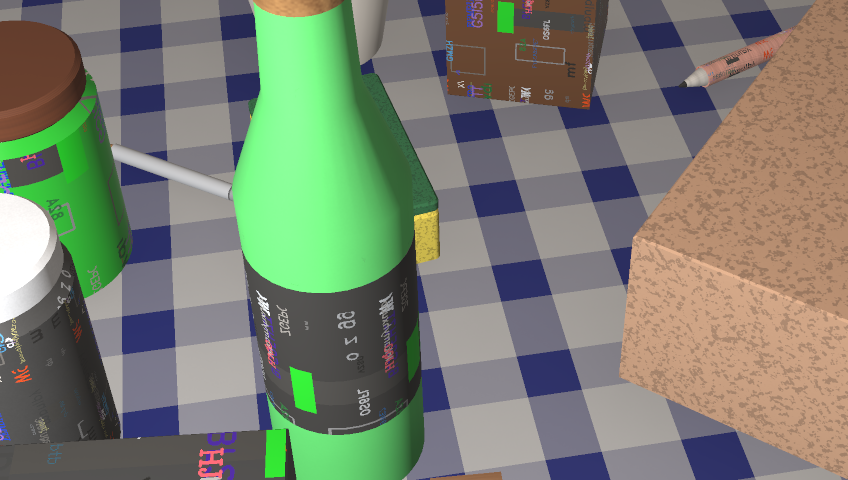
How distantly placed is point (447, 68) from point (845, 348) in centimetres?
28.1

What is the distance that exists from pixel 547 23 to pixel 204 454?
287 mm

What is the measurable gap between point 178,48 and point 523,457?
1.075 ft

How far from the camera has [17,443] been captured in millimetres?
508

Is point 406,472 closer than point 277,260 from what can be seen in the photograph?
No

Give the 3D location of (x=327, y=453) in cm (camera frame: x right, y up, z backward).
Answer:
(-3.6, -8.0, -51.9)

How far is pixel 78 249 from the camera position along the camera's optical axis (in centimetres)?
59.4

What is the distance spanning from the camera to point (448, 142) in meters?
0.691

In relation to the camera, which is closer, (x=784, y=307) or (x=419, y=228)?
(x=784, y=307)

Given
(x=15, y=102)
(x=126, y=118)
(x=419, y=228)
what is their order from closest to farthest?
(x=15, y=102), (x=419, y=228), (x=126, y=118)

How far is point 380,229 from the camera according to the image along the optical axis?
449 millimetres

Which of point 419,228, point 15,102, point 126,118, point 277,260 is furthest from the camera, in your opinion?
point 126,118

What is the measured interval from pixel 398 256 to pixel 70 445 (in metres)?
0.143

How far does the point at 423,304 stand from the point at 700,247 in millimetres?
143

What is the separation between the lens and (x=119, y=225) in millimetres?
614

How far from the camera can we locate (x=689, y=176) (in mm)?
544

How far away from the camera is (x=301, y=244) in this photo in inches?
17.48

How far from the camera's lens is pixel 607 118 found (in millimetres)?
700

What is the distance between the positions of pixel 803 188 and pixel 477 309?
0.151 meters

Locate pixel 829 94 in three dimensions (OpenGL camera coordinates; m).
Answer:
(0.168, 0.060, -0.578)

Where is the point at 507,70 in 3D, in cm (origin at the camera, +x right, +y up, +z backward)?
(4.2, 8.5, -69.8)

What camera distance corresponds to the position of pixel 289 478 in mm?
500

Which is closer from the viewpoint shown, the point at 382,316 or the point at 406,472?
the point at 382,316
